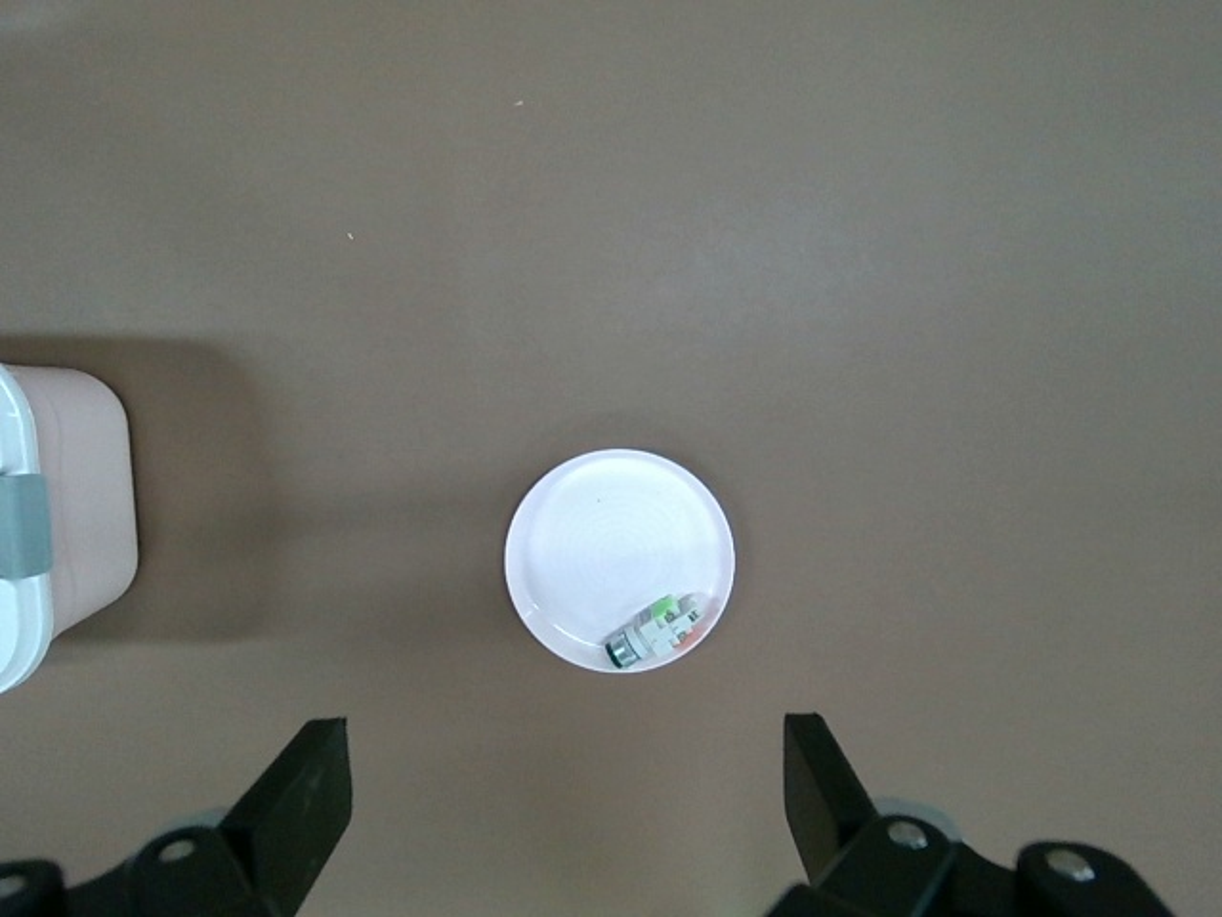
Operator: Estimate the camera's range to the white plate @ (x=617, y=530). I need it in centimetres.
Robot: around 60.6 centimetres
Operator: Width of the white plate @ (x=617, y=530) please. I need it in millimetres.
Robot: around 180 millimetres
